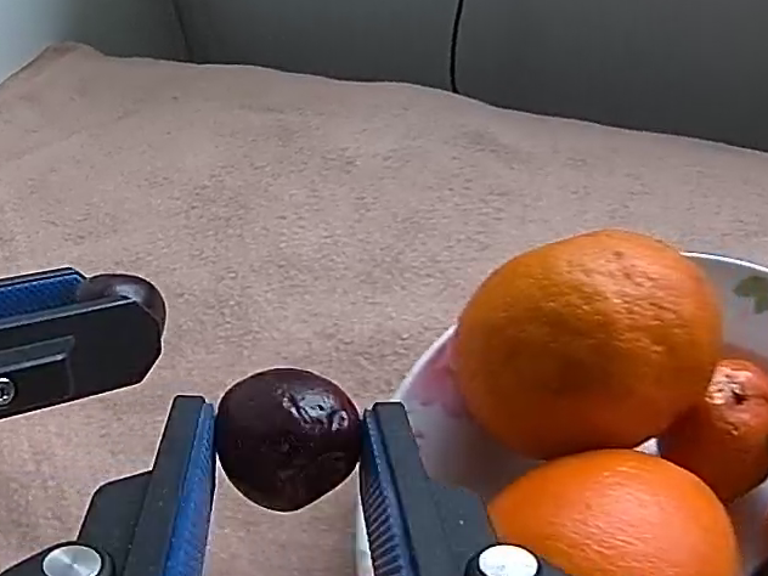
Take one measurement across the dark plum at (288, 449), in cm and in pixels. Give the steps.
True size: about 2.3 cm
Opposite edges: (288, 368), (288, 510)
Size in the image = 510 - 368 = 142 px
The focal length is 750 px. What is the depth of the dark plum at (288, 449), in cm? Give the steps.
Depth = focal length * true size / size in the image = 750 * 2.3 / 142 = 12.1 cm
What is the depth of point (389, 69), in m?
0.54
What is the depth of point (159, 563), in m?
0.08
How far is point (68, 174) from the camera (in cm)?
39.7
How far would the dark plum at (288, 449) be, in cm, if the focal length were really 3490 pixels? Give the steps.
Depth = focal length * true size / size in the image = 3490 * 2.3 / 142 = 56.5 cm
